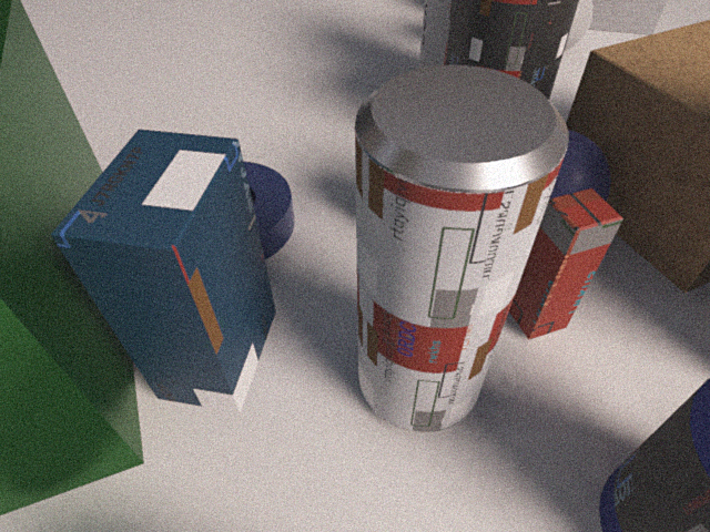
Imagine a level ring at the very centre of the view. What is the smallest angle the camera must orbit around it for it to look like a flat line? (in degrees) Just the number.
48
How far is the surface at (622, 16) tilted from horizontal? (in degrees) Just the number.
90
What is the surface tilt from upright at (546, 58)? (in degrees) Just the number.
0
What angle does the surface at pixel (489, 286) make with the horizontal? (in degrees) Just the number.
90
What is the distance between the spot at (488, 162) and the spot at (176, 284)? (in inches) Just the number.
3.8
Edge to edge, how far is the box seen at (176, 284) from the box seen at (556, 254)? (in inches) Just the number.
4.5
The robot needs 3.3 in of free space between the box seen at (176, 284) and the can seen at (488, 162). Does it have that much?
no
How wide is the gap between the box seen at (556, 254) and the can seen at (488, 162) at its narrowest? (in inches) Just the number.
1.2
